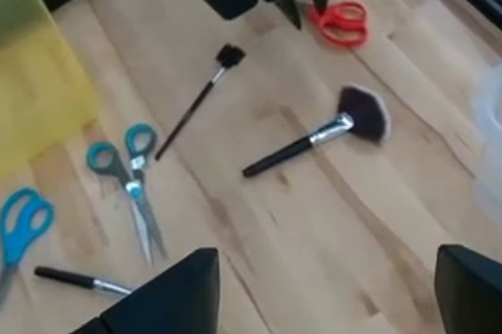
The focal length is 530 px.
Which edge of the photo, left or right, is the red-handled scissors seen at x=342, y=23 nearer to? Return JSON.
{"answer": "right"}
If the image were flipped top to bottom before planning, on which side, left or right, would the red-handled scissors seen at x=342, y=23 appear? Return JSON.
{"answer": "right"}
